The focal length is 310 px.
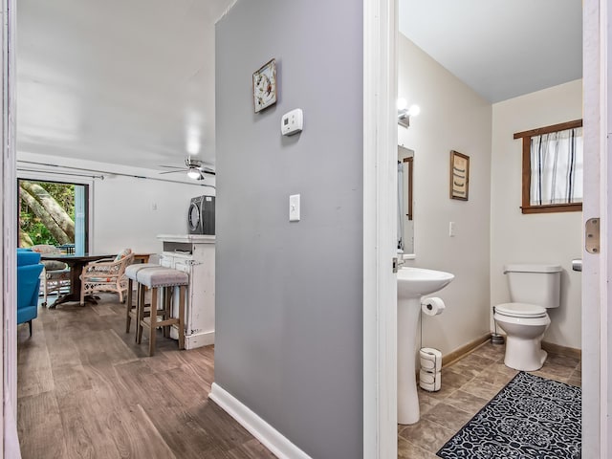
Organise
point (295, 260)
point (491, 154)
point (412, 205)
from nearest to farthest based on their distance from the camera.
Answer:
point (295, 260), point (412, 205), point (491, 154)

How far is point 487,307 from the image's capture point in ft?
9.98

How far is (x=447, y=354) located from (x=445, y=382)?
310mm

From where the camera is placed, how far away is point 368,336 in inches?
43.3

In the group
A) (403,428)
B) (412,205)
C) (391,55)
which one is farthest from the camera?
(412,205)

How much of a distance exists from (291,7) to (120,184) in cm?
575

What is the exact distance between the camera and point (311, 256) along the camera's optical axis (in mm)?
1331

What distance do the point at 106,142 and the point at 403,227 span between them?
14.9 feet

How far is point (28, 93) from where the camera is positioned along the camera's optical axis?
306 centimetres

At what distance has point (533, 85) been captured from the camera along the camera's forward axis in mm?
2777

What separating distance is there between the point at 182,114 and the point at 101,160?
296cm

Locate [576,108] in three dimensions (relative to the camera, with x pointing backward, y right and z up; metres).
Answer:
(-2.69, 2.32, 1.04)

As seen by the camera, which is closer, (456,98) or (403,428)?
(403,428)

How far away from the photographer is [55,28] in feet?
6.91

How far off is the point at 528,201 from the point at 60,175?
678 centimetres

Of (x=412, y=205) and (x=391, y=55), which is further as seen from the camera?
(x=412, y=205)

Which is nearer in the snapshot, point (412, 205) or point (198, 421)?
point (198, 421)

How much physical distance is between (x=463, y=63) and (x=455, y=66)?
0.06 metres

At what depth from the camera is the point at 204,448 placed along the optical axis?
4.87 feet

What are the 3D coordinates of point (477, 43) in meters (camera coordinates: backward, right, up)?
(-2.19, 1.20, 1.30)

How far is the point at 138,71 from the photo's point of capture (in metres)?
2.67

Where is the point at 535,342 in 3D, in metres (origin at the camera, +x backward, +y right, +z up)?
(-2.45, 1.79, -0.89)

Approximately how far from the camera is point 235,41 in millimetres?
1835
